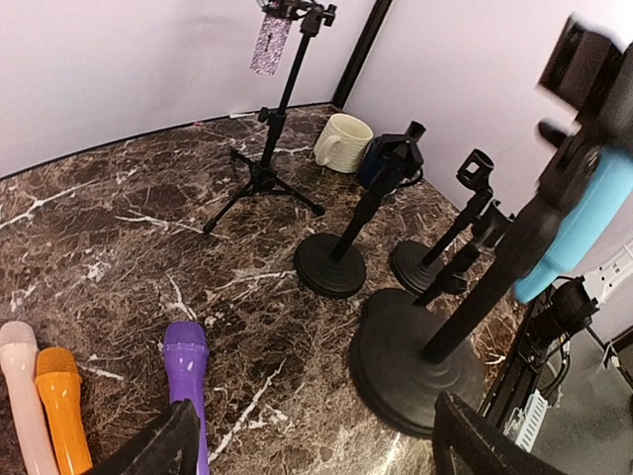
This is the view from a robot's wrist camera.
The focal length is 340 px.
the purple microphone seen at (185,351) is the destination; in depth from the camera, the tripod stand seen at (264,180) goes closer
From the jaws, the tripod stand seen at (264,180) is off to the left as seen in the photo.
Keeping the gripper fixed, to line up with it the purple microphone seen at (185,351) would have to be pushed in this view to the right.
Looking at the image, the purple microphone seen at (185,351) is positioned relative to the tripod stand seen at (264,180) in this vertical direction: down.
